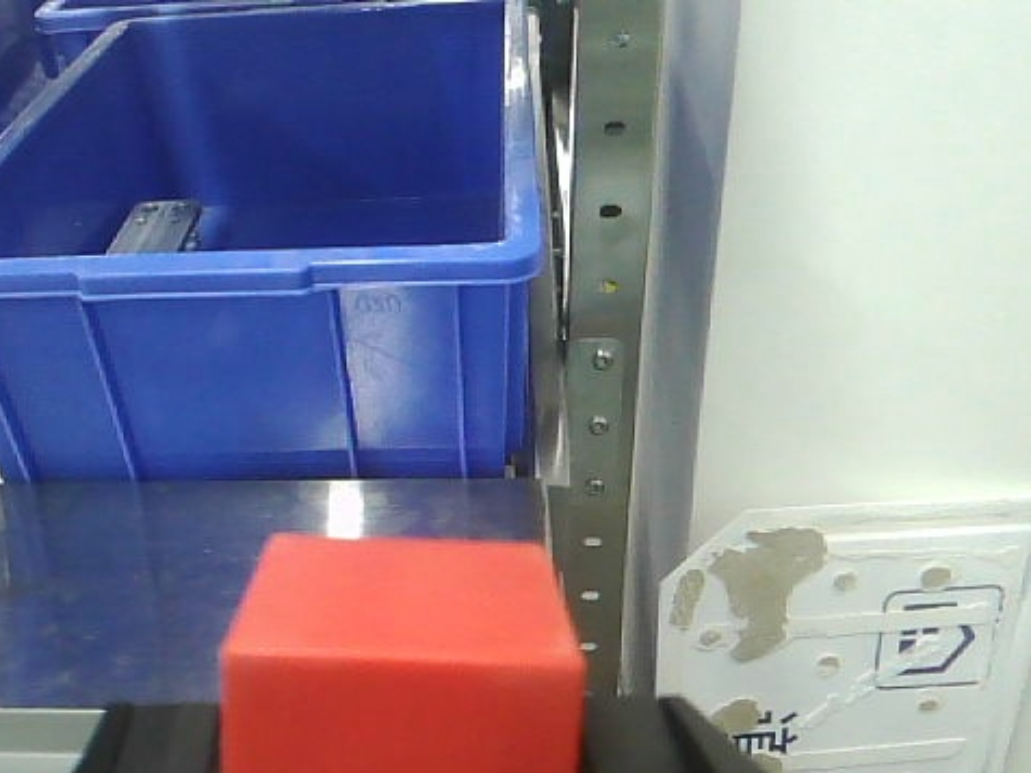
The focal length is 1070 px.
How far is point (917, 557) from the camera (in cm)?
84.3
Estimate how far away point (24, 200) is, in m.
0.692
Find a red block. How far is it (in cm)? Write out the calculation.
Pixel: (401, 748)
Endpoints: (222, 744), (579, 758)
Span in the image = √((579 − 222)² + (758 − 744)²) = 357 px
True span ≈ 3.2 cm
Depth = focal length × true span / span in the image = 1070 × 3.2 / 357 = 9.6 cm
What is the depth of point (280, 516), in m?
0.578
